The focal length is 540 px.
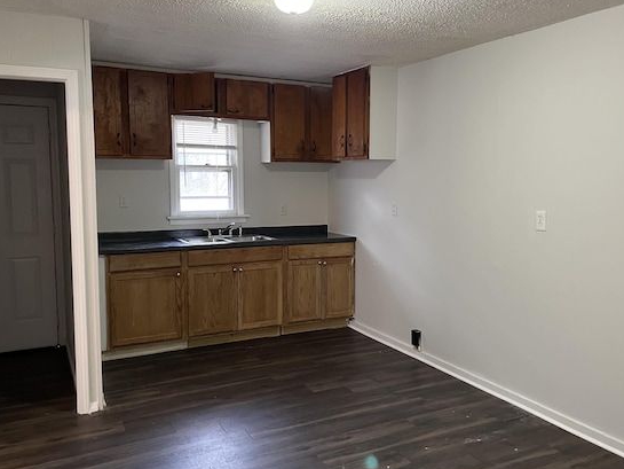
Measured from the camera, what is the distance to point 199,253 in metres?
4.46

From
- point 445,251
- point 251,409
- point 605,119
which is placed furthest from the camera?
point 445,251

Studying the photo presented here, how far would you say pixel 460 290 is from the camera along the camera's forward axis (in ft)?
12.6

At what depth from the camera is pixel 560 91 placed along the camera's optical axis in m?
3.03

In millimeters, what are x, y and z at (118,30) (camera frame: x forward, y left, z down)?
(3353, 1196, -1262)

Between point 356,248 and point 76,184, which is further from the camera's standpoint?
point 356,248

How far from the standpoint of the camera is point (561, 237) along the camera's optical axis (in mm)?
3071

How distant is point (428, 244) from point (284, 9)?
220 cm

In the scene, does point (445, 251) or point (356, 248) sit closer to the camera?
point (445, 251)

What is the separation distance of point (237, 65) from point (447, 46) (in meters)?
1.71

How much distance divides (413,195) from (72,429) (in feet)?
9.32

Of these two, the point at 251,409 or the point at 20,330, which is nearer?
the point at 251,409

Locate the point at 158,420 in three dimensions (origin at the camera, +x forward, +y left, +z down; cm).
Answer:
(323, 90, 109)

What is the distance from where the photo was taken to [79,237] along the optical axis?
3230mm

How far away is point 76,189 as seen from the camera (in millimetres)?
3192

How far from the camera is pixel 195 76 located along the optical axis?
456 centimetres

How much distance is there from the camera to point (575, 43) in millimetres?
2934

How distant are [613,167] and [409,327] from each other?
6.98 ft

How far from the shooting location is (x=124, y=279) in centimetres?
420

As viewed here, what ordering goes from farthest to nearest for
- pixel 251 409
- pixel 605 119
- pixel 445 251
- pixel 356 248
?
pixel 356 248, pixel 445 251, pixel 251 409, pixel 605 119

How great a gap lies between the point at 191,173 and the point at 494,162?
2.71 metres

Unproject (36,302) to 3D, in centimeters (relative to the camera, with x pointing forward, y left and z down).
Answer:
(458, 230, 56)

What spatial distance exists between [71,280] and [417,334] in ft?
8.44
